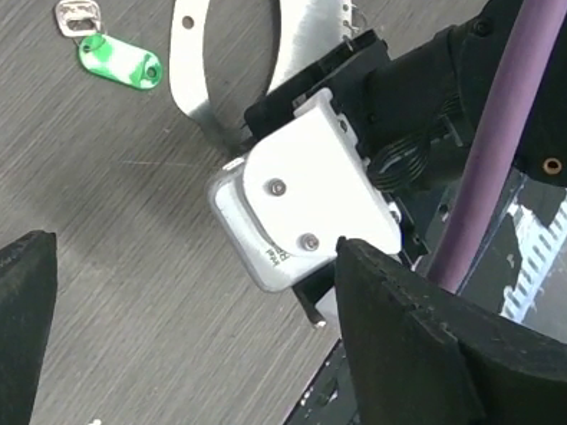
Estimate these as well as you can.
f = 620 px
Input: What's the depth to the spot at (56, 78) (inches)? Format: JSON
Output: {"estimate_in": 12.3}
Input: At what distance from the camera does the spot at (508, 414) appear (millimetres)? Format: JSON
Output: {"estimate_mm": 70}
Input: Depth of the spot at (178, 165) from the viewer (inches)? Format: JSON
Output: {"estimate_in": 13.8}
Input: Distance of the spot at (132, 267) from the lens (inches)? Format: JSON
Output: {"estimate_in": 13.3}
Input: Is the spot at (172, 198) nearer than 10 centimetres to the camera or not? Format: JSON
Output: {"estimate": false}
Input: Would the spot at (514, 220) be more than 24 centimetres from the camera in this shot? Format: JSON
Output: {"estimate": true}
